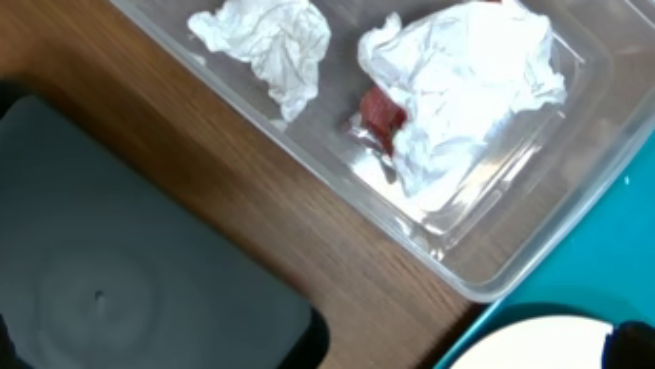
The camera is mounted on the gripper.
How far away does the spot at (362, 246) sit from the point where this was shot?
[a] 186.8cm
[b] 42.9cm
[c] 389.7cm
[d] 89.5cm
[b]
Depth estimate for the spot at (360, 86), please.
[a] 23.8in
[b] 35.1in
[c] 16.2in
[c]
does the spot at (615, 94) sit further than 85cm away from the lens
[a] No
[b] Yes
[a]
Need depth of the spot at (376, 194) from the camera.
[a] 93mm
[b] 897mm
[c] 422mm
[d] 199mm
[c]
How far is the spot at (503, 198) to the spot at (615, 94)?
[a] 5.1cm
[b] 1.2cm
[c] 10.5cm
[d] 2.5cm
[c]
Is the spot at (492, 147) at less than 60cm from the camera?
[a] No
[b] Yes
[b]
